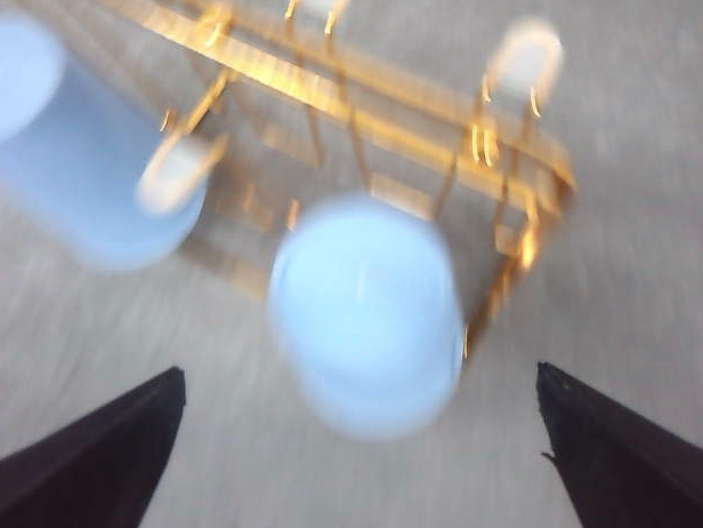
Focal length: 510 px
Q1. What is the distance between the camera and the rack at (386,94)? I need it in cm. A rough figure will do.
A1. 33 cm

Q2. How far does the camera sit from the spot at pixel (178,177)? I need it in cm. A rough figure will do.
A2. 17 cm

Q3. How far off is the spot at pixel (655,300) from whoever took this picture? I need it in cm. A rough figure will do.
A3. 28 cm

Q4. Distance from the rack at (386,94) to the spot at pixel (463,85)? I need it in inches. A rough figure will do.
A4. 2 in

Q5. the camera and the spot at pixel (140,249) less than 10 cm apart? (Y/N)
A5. N

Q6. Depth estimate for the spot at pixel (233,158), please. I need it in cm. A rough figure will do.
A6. 33 cm

